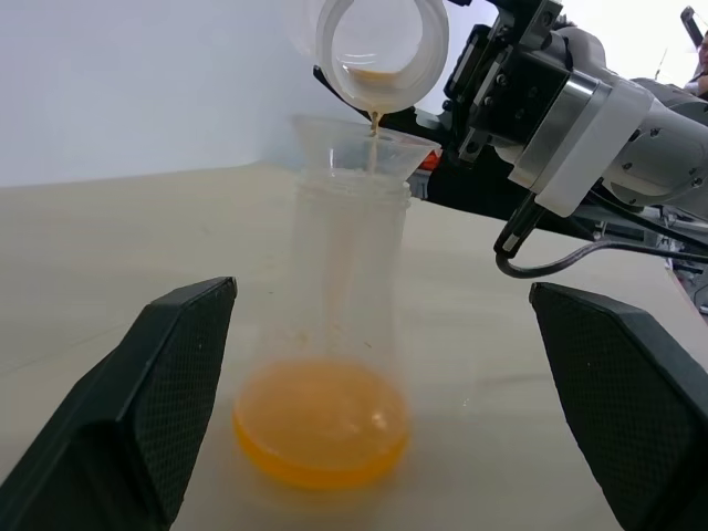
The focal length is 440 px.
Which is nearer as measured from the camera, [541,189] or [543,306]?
[543,306]

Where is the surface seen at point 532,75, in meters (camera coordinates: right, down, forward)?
(0.069, -0.074, 0.168)

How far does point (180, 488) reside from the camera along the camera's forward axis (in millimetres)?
70

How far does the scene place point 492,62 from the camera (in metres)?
0.175

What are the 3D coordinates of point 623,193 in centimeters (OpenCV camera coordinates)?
(14.1, -3.9, 22.6)

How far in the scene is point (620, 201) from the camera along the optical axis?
0.255 m

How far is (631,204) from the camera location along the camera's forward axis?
0.783ft

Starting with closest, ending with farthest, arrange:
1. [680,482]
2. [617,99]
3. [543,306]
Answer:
[680,482] → [543,306] → [617,99]

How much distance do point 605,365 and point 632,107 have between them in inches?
4.97

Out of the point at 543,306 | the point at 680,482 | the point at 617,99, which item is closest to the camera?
the point at 680,482

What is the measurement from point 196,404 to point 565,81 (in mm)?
167

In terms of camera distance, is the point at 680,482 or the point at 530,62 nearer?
the point at 680,482

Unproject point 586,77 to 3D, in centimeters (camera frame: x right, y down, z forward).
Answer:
(8.8, -7.1, 16.2)

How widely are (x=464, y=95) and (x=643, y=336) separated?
0.143 meters

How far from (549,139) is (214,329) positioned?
14.6cm

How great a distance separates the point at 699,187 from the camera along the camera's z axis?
0.679 ft

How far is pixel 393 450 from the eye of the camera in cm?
22.1

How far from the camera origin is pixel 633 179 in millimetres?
205

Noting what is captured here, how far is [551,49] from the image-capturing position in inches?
6.88

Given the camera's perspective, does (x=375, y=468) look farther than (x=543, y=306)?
Yes

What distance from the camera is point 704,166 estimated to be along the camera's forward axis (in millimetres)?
197

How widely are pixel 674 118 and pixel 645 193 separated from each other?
0.134ft
